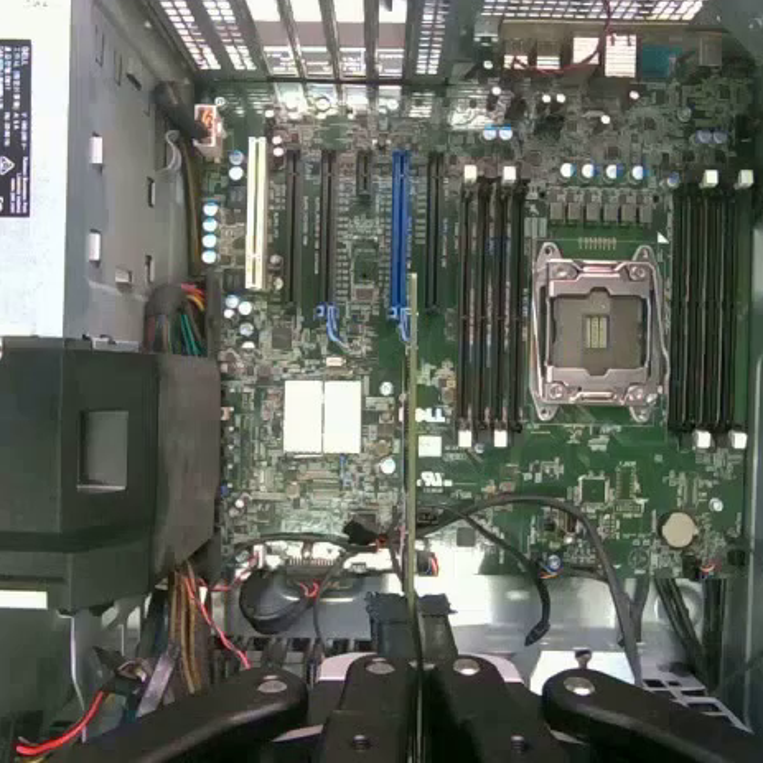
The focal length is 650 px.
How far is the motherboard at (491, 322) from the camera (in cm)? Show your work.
True span ≈ 31.1 cm
Edges: (221, 322), (747, 322)
Span in pixels = 747 - 221 = 526 px
Distance from the camera = focal length · true span / span in pixels = 650 · 31.1 / 526 = 38.4 cm
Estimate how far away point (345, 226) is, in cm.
39.3
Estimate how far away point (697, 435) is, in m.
0.378
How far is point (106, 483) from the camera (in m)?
0.265
